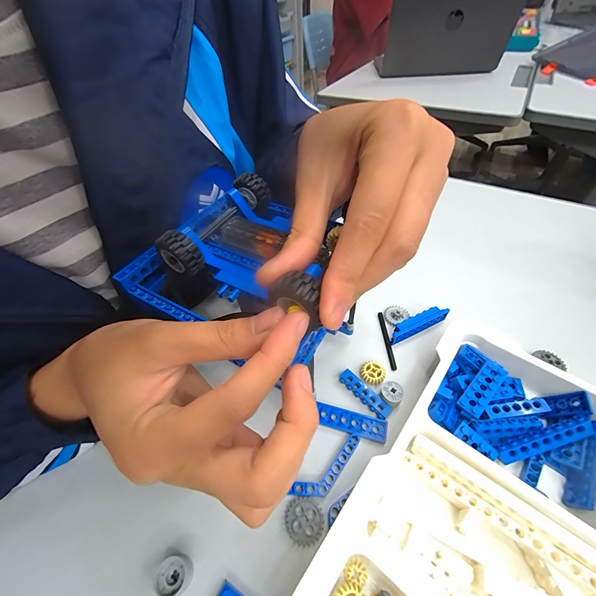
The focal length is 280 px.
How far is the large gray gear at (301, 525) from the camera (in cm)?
18.2
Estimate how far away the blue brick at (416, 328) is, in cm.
26.6
